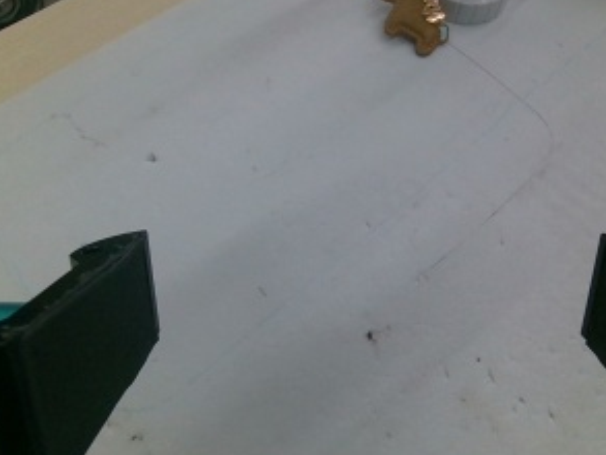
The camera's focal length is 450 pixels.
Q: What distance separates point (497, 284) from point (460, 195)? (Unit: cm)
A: about 5.2 cm
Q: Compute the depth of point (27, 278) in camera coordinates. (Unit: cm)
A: about 23.6 cm
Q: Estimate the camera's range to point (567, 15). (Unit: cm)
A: about 29.2 cm
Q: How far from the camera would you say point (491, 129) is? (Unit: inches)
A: about 10.2 in
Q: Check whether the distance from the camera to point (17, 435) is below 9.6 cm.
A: yes
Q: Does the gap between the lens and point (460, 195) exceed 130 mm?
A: yes
